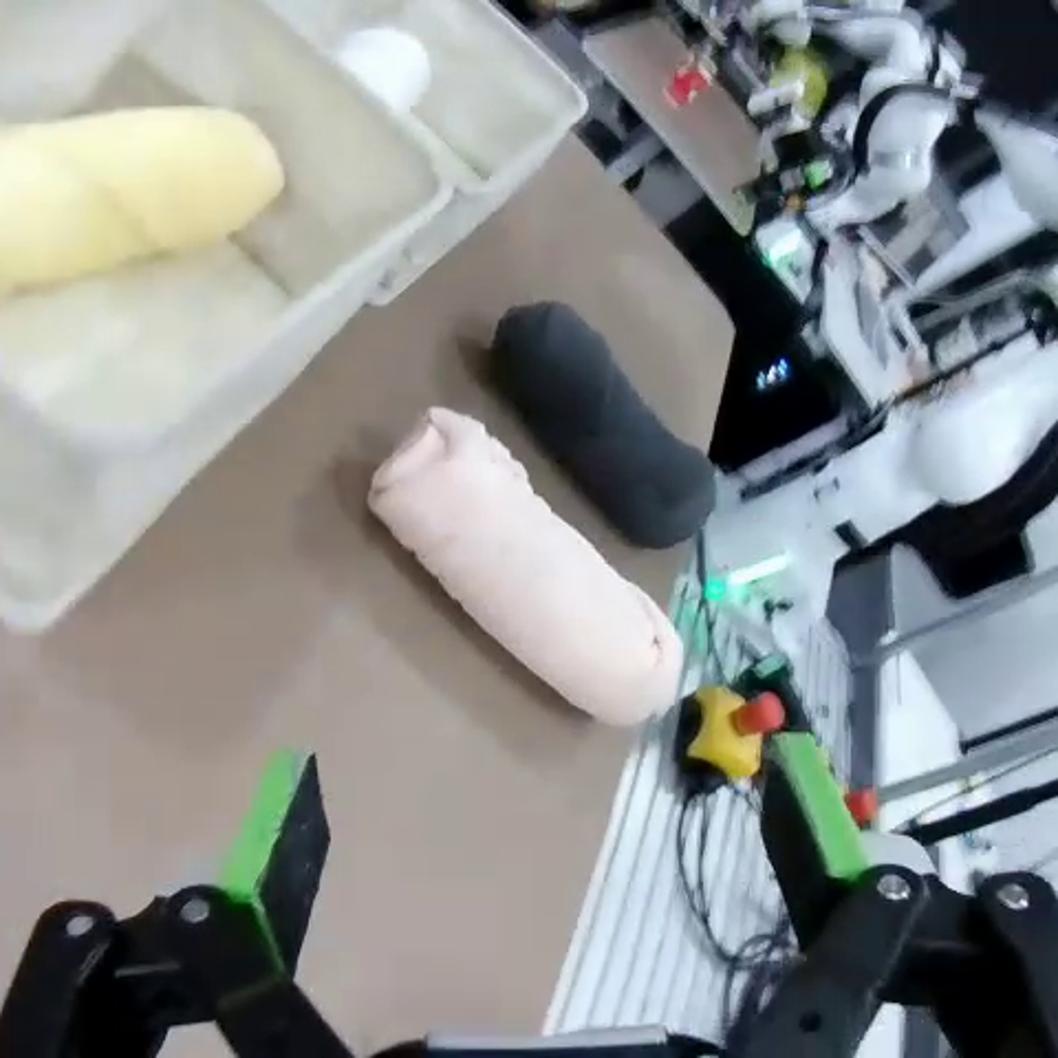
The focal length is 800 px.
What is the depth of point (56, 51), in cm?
29.8
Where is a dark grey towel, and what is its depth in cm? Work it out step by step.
Location: (556, 369)
Edges: (505, 314), (694, 532)
Size in the image = sqrt((694 - 505)**2 + (532 - 314)**2) = 289 px
True size ~ 21.3 cm
Depth = focal length * true size / size in the image = 800 * 21.3 / 289 = 59.0 cm
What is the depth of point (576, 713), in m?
0.491
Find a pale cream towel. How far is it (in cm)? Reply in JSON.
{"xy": [452, 494], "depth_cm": 40.9}
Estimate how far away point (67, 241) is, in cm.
30.0
